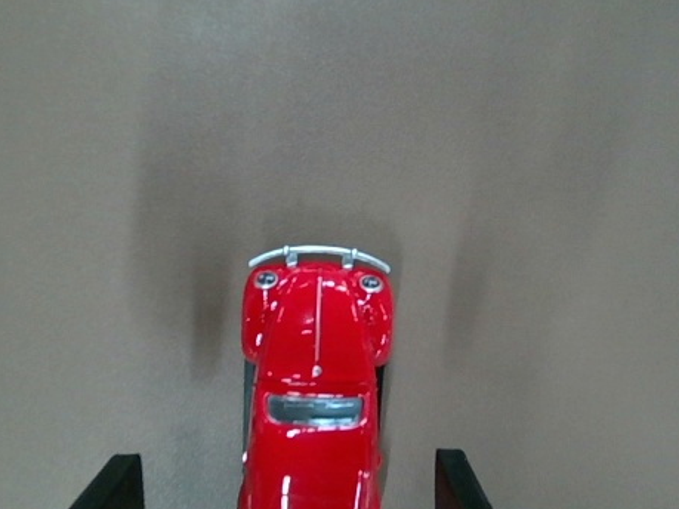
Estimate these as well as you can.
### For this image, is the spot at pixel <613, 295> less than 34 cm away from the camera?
Yes.

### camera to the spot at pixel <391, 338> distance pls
17.2 cm.

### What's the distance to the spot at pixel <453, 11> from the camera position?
17.3 cm.

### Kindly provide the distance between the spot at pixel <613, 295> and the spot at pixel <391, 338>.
7.6 cm.

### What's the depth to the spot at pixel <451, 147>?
17.8 cm.

